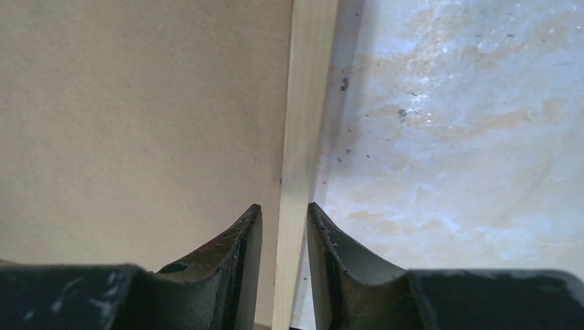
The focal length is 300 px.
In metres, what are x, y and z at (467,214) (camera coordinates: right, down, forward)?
(0.096, 0.026, 0.162)

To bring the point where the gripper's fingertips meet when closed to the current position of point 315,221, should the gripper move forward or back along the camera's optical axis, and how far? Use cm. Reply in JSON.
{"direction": "back", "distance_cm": 3.6}

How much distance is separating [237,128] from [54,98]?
106 mm

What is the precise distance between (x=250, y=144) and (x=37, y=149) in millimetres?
149

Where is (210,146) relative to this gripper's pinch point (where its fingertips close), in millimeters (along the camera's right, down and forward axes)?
(-41, -31, 13)

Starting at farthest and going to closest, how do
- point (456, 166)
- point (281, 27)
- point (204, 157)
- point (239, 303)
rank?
point (204, 157) > point (456, 166) > point (281, 27) > point (239, 303)

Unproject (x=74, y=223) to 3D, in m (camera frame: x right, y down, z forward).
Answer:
(-0.178, 0.046, 0.241)

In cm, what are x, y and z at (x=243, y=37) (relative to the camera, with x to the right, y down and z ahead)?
(-2.0, -5.4, 12.3)

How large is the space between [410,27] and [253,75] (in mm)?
66

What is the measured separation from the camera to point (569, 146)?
127 millimetres

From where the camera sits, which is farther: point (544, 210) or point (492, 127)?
point (544, 210)

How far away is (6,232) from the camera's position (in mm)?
278

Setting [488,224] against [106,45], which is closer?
[106,45]

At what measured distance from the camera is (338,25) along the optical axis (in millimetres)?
117

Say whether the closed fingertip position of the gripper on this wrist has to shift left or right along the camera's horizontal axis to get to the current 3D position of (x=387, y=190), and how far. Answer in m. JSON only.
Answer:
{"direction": "right", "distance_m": 0.056}

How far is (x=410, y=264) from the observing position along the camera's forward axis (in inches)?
7.80

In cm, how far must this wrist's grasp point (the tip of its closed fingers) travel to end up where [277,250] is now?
6.3

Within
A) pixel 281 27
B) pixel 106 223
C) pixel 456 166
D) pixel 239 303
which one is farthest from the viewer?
pixel 106 223

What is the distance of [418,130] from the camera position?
0.138 meters

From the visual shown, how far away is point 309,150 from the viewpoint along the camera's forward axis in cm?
14.6

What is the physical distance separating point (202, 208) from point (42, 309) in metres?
0.169

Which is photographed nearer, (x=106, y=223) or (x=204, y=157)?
(x=204, y=157)

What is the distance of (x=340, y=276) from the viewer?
6.4 cm

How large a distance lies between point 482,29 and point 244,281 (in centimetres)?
12.0

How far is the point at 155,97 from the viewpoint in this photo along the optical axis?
5.86 inches

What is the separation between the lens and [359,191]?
168 millimetres

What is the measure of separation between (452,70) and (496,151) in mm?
47
